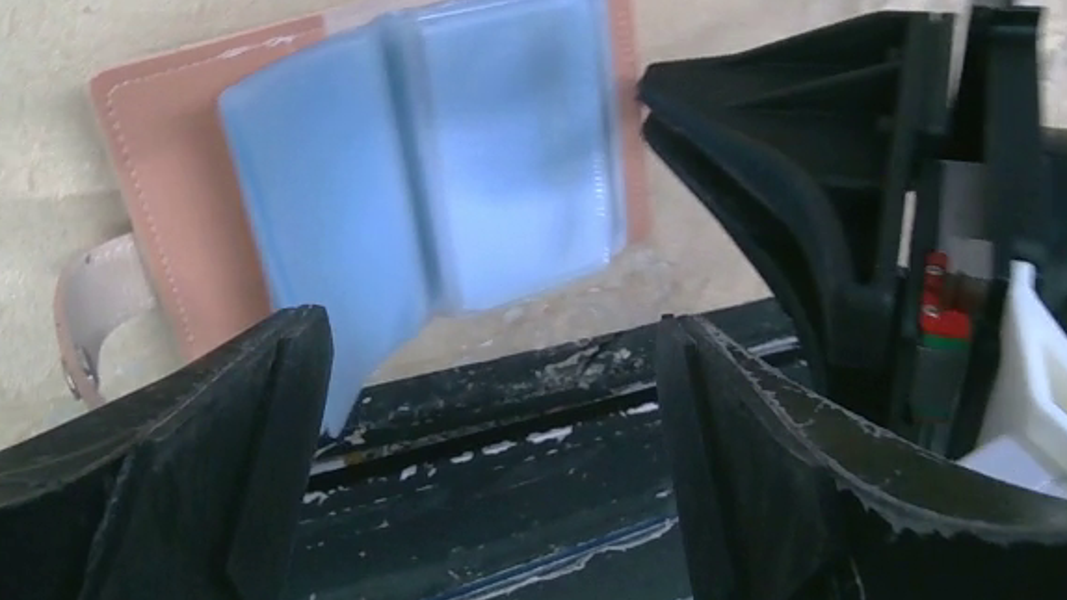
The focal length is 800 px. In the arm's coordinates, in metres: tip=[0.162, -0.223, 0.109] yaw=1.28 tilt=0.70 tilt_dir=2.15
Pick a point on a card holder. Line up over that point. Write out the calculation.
Card holder: pixel (426, 134)
Going straight down, the gripper lands at: (354, 195)
Gap right in the image ≈ 0.023 m
Gap up in the image ≈ 0.013 m
Image right, in the arm's axes = (cos(yaw), sin(yaw)) = (cos(1.28), sin(1.28)) = (0.287, 0.958)
Image up, in the arm's axes = (-sin(yaw), cos(yaw)) = (-0.958, 0.287)
Move = gap right × image right + gap up × image up = 0.023 × (0.287, 0.958) + 0.013 × (-0.958, 0.287) = (-0.006, 0.026) m
New position = tip + move = (0.162, -0.223) + (-0.006, 0.026) = (0.156, -0.197) m
Distance to move = √((-0.006)² + 0.026²) = 0.027 m
Already lined up (within 0.02 m)? 0.027 ≥ 0.02, so no
